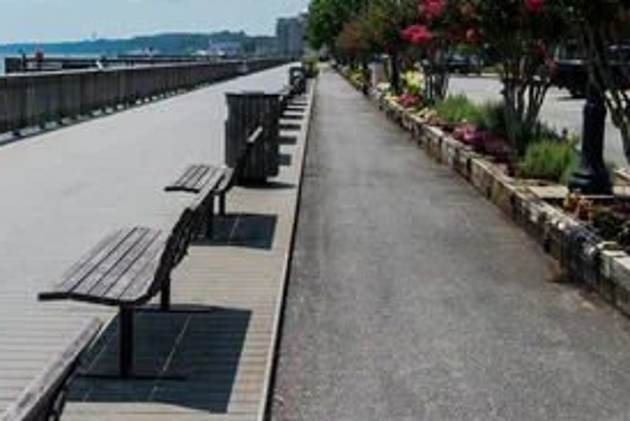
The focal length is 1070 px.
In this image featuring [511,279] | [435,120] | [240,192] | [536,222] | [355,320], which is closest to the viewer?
[355,320]

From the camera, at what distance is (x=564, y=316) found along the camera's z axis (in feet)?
23.2

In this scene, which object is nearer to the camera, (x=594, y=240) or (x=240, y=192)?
(x=594, y=240)

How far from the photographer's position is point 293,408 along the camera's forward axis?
524 centimetres

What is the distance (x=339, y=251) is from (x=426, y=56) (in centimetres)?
1903

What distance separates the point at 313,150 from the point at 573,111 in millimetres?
13502

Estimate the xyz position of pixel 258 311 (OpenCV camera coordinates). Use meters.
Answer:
(-0.35, 0.63, 6.75)

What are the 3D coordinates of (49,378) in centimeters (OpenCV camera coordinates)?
(-71, 45, 289)

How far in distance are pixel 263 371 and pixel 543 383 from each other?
57.7 inches

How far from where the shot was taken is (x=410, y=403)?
5342mm

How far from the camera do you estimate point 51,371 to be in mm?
2952

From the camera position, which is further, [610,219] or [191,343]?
[610,219]

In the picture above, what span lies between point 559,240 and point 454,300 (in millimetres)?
1647

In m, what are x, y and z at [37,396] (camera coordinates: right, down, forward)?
(-0.70, 0.47, 2.73)

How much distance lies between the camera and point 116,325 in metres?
6.34

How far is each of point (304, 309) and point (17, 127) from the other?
41.3 feet

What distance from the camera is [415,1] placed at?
27.2m

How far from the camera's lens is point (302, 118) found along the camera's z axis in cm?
2509

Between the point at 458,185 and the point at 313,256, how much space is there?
205 inches

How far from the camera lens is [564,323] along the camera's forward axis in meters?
6.91

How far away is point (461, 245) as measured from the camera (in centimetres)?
959

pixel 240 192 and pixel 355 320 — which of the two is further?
pixel 240 192

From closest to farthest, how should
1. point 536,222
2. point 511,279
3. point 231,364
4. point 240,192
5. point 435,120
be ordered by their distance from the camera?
point 231,364 → point 511,279 → point 536,222 → point 240,192 → point 435,120
